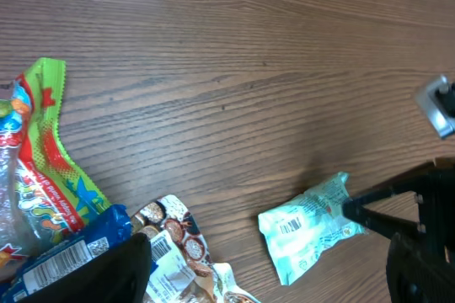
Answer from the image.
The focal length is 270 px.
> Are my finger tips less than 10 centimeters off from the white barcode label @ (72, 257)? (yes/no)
no
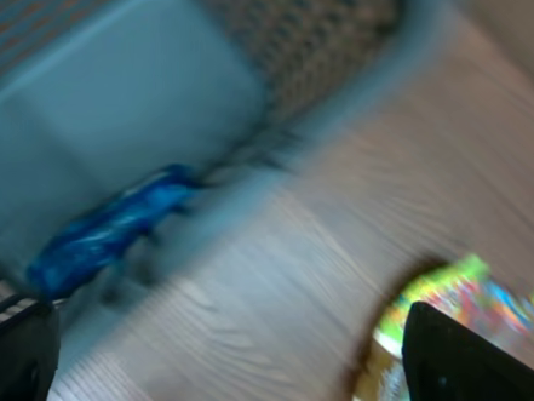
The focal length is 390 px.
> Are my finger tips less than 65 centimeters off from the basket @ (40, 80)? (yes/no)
yes
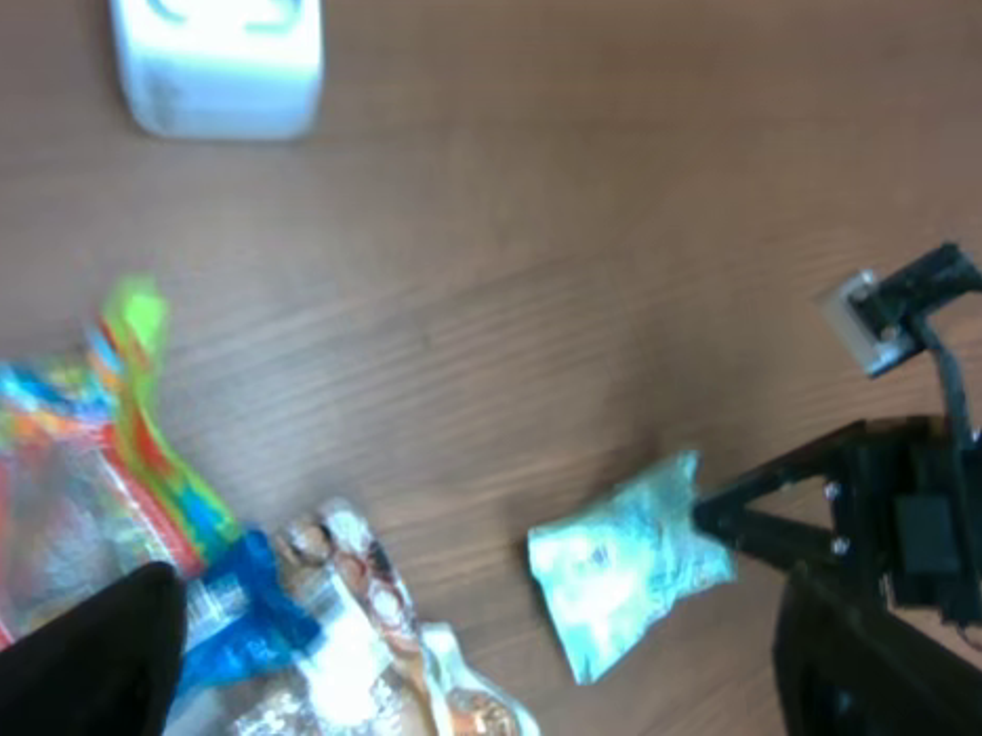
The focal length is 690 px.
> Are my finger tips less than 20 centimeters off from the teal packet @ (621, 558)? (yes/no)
no
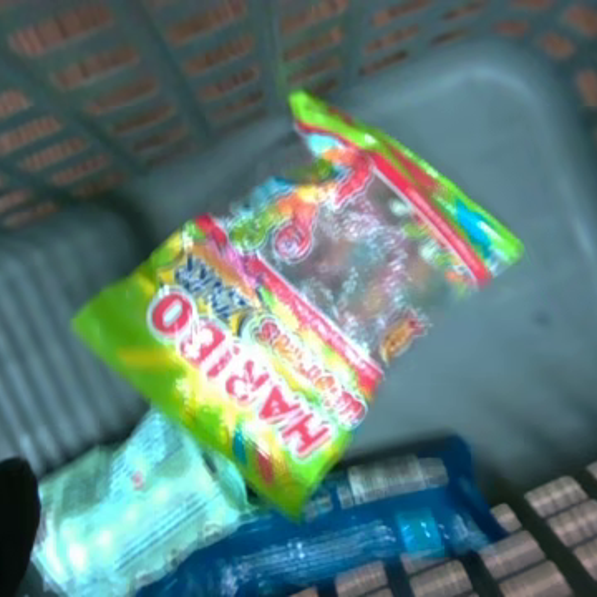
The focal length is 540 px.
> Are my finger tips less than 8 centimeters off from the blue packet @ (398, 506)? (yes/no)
no
